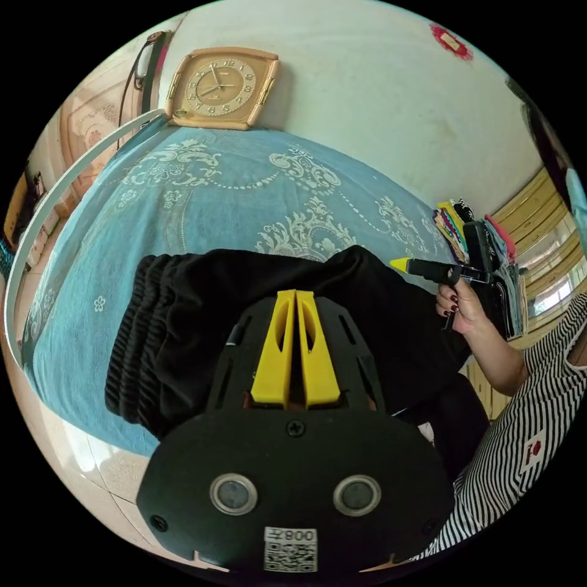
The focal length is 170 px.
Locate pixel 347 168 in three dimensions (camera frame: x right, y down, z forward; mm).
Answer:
(201, -528, 559)

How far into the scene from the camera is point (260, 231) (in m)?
0.296

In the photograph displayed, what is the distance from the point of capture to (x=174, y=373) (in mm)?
125

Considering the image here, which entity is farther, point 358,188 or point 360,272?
point 358,188

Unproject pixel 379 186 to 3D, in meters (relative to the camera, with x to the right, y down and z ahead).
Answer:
(0.359, -0.491, 0.606)

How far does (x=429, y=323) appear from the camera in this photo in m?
0.343

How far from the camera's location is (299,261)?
0.846ft

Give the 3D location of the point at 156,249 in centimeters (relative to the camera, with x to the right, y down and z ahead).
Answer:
(-22.2, -7.8, 21.0)

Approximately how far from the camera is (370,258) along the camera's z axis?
342 millimetres

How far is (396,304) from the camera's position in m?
0.325

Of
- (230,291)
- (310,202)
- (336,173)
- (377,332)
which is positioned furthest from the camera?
(336,173)

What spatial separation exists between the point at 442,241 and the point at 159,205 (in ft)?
3.821

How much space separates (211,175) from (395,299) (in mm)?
500

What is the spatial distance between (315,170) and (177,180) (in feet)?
1.345

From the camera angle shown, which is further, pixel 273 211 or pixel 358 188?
pixel 358 188

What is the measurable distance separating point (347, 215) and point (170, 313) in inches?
17.47

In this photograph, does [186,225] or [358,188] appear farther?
[358,188]

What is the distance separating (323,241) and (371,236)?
0.561 feet

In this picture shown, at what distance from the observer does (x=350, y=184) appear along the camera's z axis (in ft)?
1.648

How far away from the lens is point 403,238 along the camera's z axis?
0.496m

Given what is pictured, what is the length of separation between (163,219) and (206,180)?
0.148 m

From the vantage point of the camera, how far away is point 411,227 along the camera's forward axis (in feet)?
1.869

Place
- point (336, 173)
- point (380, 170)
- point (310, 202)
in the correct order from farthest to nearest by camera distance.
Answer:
1. point (380, 170)
2. point (336, 173)
3. point (310, 202)
